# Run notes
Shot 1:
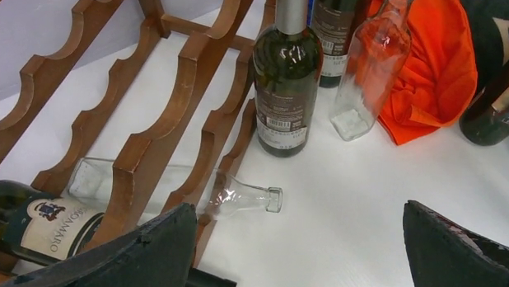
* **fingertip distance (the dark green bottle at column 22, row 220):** 36.3 centimeters
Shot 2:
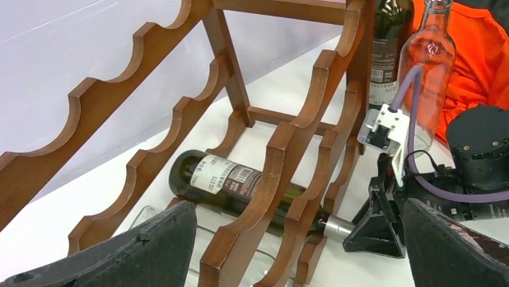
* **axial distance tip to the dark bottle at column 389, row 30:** 37.0 centimeters
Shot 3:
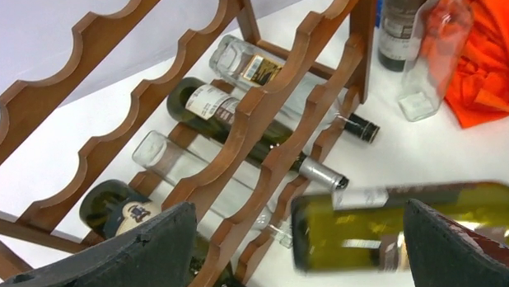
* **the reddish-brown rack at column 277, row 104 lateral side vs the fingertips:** Left
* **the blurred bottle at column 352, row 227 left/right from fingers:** Right: 4.3 centimeters
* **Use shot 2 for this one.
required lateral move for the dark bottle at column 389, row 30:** Right
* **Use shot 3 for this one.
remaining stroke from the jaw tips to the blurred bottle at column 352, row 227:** 6.5 centimeters
